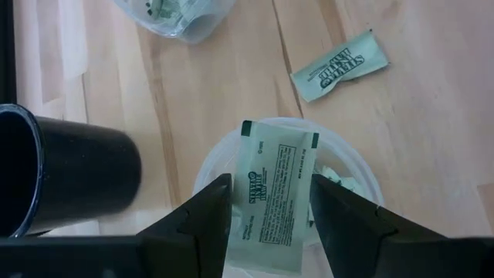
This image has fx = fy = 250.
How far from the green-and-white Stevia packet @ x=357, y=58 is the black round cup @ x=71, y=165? 21.5cm.
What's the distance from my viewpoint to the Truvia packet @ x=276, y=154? 9.4cm.
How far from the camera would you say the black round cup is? 17.6cm.
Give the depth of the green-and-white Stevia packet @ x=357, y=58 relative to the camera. 17.2cm.
